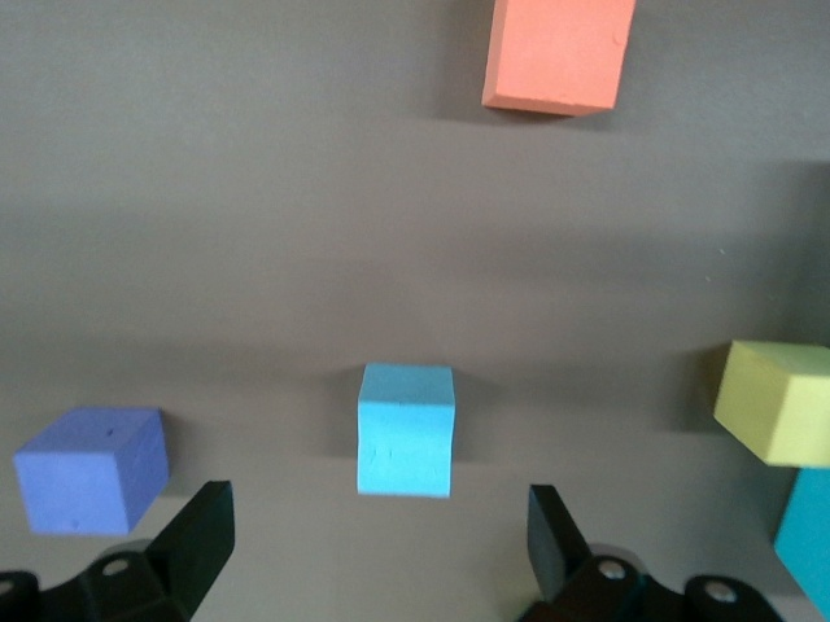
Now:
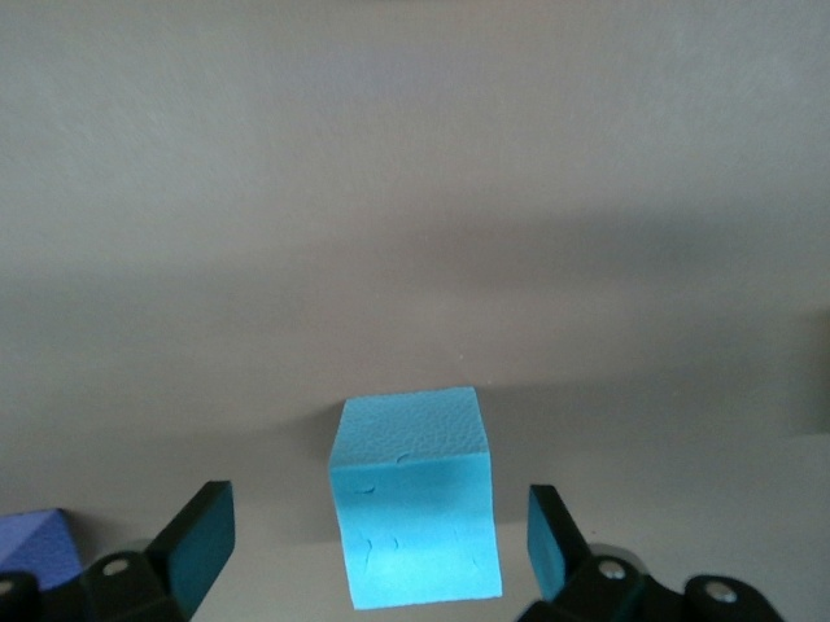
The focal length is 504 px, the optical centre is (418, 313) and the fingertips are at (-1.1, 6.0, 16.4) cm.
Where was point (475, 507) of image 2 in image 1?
[441, 438]
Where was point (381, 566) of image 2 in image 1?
[379, 467]
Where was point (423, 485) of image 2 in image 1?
[411, 421]
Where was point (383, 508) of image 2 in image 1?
[386, 431]
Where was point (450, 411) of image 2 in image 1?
[434, 379]
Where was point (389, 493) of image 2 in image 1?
[391, 423]
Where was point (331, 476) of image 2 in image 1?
[358, 407]
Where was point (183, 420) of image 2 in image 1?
[256, 362]
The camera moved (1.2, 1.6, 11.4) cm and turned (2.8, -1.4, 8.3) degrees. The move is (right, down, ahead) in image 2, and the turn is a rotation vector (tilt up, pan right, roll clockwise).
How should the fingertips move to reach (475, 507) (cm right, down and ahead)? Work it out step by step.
Match in image 1: (441, 438)
Lens distortion: small
With the camera's turn undone = (441, 438) rotated by (-2.8, 1.4, -8.3) degrees = (474, 459)
Parallax in y = 459 - 507 = -48 px
Pixels from centre = 459 - 313 = 146 px
Depth = (focal length * move down - pixels from centre * move ahead) / parallax = (504 * 1.6 - 146 * 11.4) / (-48) = (806.4 - 1664.4) / (-48) = -858 / (-48) = 17.9 cm
Right of the camera = (x - centre x) * depth / focal length = (475 - 418) * 17.9 / 504 = 2.0 cm
Down from the camera = (y - centre y) * depth / focal length = (507 - 313) * 17.9 / 504 = 6.9 cm
Offset = (right, down, depth) - fingertips = (2.0, 6.9, 17.9) - (-1.1, 6.0, 16.4) = (3.1, 0.9, 1.5) cm
Would closing now pinch that exact spot? maybe
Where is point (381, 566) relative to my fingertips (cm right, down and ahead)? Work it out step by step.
Match in image 1: (379, 467)
Lens distortion: small
With the camera's turn undone = (379, 467) rotated by (-2.8, 1.4, -8.3) degrees = (416, 497)
Parallax in y = 497 - 566 = -69 px
Pixels from centre = 497 - 313 = 184 px
Depth = (focal length * move down - pixels from centre * move ahead) / parallax = (504 * 1.6 - 184 * 11.4) / (-69) = (806.4 - 2097.6) / (-69) = -1291.2 / (-69) = 18.7 cm
Right of the camera = (x - centre x) * depth / focal length = (381 - 418) * 18.7 / 504 = -1.4 cm
Down from the camera = (y - centre y) * depth / focal length = (566 - 313) * 18.7 / 504 = 9.4 cm
Offset = (right, down, depth) - fingertips = (-1.4, 9.4, 18.7) - (-1.1, 6.0, 16.4) = (-0.3, 3.4, 2.3) cm
Would closing now pinch that exact spot? no
